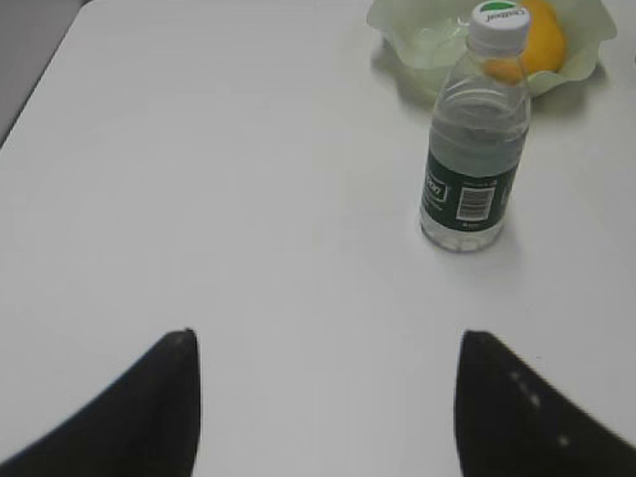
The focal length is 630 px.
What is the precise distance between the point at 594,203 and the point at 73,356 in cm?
37.7

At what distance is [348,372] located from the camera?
0.381 meters

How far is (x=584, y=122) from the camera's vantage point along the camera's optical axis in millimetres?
532

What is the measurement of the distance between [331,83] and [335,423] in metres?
0.330

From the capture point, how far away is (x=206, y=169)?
505mm

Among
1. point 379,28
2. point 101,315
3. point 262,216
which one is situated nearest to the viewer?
point 101,315

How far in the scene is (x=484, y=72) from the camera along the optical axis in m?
0.353

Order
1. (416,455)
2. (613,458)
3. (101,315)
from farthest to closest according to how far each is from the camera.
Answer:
1. (101,315)
2. (416,455)
3. (613,458)

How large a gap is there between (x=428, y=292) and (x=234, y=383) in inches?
5.48

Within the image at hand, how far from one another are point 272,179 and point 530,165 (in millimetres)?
204

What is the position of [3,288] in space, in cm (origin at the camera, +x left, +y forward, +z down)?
(21.4, 42.9, 3.4)

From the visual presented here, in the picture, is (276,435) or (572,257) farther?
(572,257)

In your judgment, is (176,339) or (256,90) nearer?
(176,339)

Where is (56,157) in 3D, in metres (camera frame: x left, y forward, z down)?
(0.216, 0.518, -0.067)

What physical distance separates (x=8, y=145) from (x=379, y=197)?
0.317 metres

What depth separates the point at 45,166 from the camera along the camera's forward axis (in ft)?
1.678

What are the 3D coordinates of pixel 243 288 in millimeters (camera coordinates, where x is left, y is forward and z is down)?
(50, 425, 34)

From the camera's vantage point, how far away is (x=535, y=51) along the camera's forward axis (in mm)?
527

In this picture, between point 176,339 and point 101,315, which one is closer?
point 176,339

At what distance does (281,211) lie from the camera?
1.548 feet

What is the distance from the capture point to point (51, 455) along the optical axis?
77 millimetres

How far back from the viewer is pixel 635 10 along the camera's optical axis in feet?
2.120

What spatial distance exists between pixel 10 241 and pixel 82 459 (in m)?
0.429
